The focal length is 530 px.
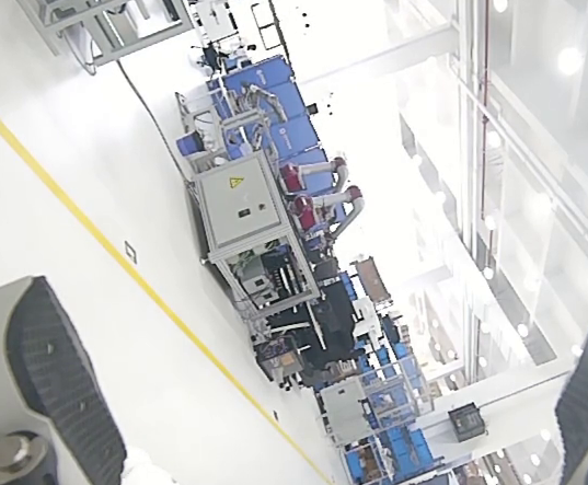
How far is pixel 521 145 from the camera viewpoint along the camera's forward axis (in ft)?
21.944

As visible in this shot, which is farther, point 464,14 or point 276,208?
point 464,14

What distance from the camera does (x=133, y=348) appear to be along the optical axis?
106.91 inches

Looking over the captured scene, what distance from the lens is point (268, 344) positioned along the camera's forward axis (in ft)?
17.458

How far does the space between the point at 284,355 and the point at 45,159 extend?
3371 mm

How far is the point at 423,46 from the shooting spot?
294.21 inches

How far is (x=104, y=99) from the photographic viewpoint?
3923 mm

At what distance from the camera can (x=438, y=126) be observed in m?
8.056

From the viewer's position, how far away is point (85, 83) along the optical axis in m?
3.642

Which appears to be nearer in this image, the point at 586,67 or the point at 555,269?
the point at 586,67

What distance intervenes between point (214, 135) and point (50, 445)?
578.1 centimetres

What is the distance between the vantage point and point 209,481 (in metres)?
2.921

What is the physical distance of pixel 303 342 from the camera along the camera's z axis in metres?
5.422

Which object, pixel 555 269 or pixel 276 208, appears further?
pixel 555 269

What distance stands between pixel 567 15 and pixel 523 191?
2.220m

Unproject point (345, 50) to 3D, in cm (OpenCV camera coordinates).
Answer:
(75.6, -276.7, 783.4)

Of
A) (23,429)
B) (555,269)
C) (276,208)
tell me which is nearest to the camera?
(23,429)

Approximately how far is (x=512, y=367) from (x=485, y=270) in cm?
159.2

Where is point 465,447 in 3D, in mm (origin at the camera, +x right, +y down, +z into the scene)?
(2470, 2940, 7110)

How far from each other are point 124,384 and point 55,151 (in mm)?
1221

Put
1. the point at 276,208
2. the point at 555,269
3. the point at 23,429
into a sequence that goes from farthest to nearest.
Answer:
the point at 555,269
the point at 276,208
the point at 23,429

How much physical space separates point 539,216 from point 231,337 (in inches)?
179.95

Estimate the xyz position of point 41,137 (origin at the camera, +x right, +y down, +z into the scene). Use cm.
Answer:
(-121.5, -50.1, 266.6)
